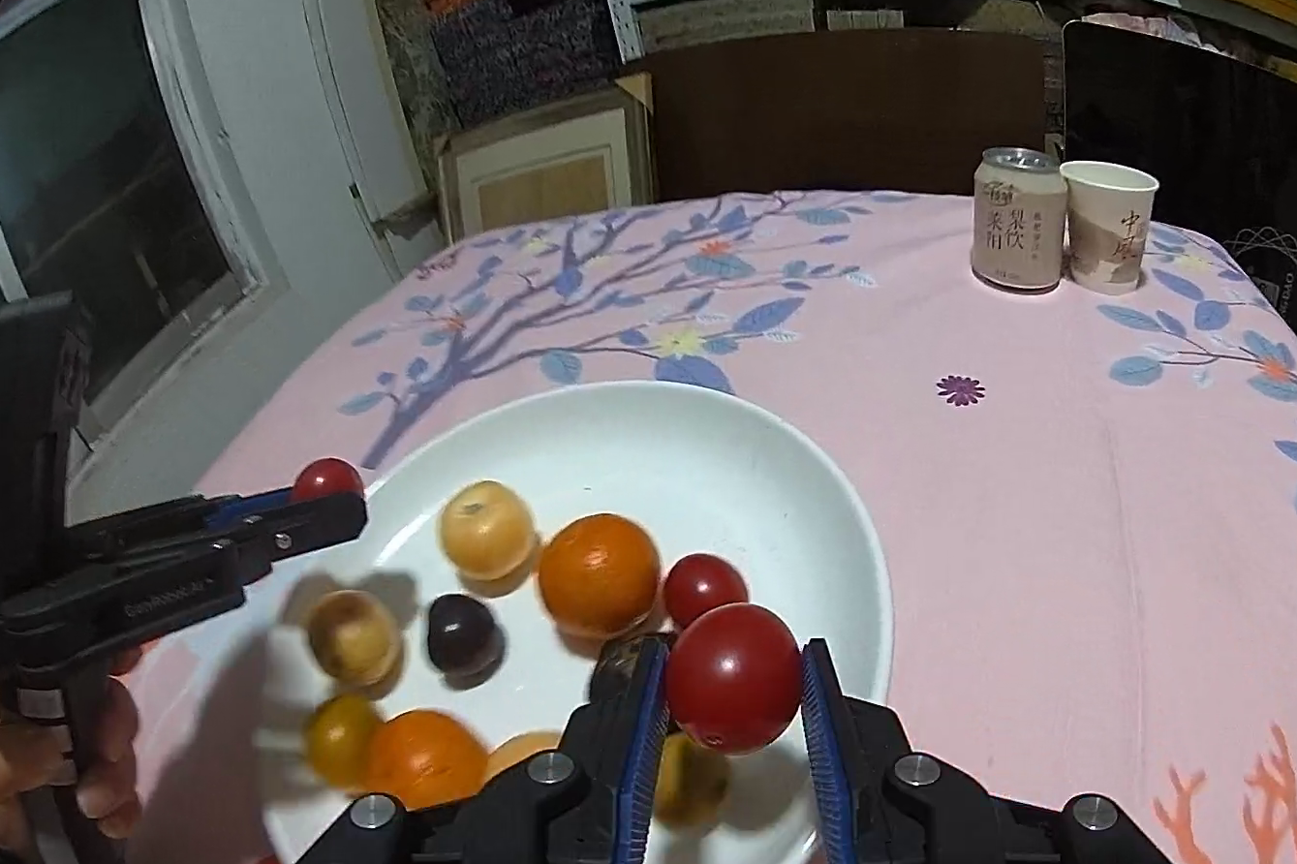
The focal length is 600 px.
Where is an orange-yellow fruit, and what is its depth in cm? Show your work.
Pixel: (600, 570)
Edge pixels: (567, 527), (632, 625)
Apparent size = sqrt((632 - 567)^2 + (625 - 527)^2) = 118 px
Real size: about 4.1 cm
Distance = focal length * real size / apparent size = 600 * 4.1 / 118 = 20.8 cm
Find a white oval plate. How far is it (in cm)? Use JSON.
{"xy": [702, 469], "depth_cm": 26.0}
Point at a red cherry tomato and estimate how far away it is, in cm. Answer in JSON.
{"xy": [325, 478], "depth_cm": 18.7}
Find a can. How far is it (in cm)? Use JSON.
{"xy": [1020, 189], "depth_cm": 30.7}
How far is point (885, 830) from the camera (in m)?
0.07
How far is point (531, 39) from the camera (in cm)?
110.7
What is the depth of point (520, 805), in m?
0.07
